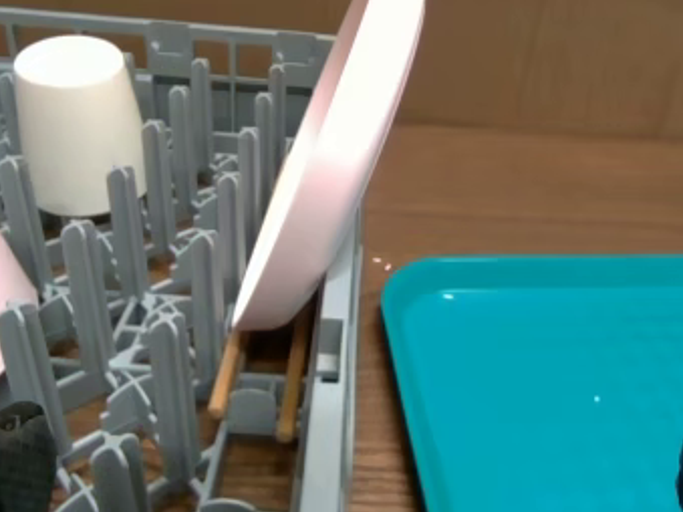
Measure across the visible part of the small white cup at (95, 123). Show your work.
Actual span ≈ 6.5 cm
Opposite edges: (19, 132), (141, 119)
Apparent span = √((141 − 19)² + (132 − 119)²) = 123 px
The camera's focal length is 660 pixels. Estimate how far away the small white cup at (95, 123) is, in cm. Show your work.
Depth = focal length × actual span ÷ apparent span = 660 × 6.5 ÷ 123 = 34.9 cm
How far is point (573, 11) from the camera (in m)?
0.572
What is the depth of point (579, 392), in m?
0.335
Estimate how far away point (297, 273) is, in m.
0.235
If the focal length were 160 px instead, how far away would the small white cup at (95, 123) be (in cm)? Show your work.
Depth = focal length × actual span ÷ apparent span = 160 × 6.5 ÷ 123 = 8.5 cm
